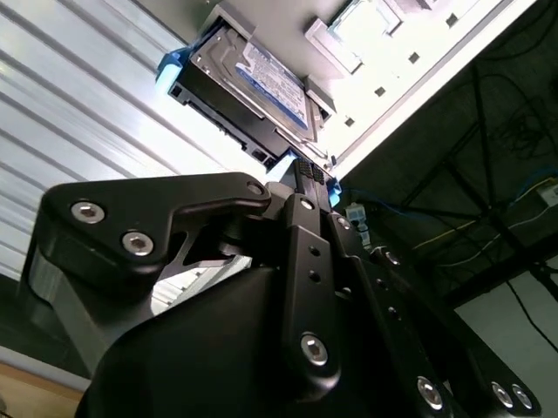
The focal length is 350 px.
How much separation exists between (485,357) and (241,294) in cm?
6.8

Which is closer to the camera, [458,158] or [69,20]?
[69,20]

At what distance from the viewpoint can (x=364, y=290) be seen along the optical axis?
91 millimetres

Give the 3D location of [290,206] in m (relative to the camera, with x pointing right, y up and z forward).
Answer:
(0.004, 0.000, 0.118)

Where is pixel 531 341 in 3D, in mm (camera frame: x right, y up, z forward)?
(933, -496, 1254)

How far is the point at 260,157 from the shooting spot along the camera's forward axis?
19.5 cm

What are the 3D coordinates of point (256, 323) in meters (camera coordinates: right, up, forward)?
(-0.005, -0.025, 0.074)

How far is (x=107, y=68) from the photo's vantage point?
31.6 centimetres

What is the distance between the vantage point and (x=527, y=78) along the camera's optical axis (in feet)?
3.635

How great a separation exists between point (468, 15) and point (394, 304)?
0.304 metres

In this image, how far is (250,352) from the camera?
0.221 ft

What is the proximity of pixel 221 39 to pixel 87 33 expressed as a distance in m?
0.161

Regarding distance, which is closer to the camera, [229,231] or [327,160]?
[229,231]

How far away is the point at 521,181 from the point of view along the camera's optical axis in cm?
131.0

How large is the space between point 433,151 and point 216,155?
1.086 m

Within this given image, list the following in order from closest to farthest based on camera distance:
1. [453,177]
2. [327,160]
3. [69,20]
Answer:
[327,160], [69,20], [453,177]

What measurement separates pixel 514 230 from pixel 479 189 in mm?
320

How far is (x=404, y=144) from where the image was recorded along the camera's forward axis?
1232 mm

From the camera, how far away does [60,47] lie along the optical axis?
307 mm

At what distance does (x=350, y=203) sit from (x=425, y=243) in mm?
405

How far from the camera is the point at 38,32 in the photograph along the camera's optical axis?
30.0cm

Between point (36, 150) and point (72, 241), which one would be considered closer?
point (72, 241)

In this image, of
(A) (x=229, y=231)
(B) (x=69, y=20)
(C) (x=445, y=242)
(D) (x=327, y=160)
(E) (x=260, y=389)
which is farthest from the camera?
(C) (x=445, y=242)
